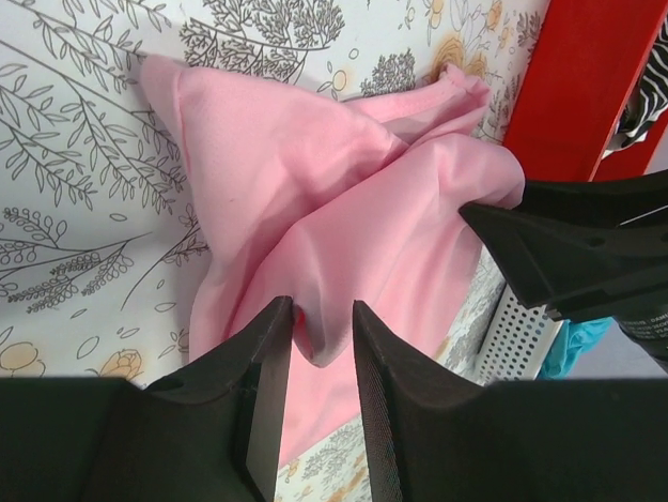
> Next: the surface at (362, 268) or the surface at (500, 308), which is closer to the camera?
surface at (362, 268)
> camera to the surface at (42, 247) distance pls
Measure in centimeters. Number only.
12.3
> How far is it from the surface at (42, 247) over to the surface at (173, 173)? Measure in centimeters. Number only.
4.7
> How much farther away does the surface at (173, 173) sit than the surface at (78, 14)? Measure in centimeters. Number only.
3.9
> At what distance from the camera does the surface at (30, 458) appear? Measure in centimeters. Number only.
2.9
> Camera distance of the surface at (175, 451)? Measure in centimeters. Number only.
4.5
